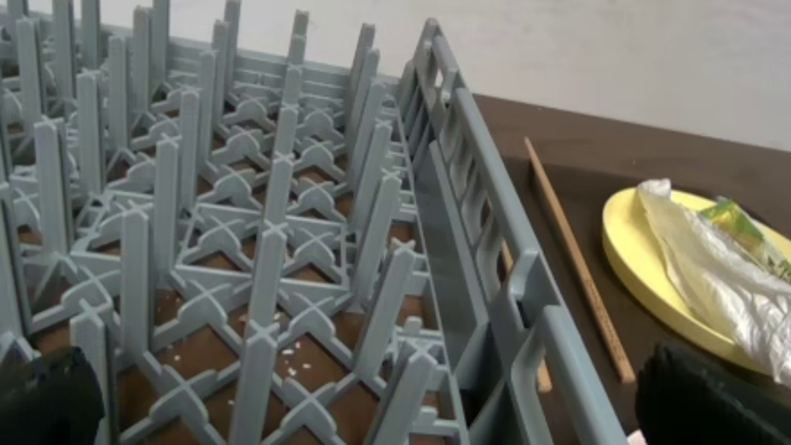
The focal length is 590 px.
the plate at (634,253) left-right relation to gripper: right
the plate forward distance from tips along the gripper's axis (cm): 28.8
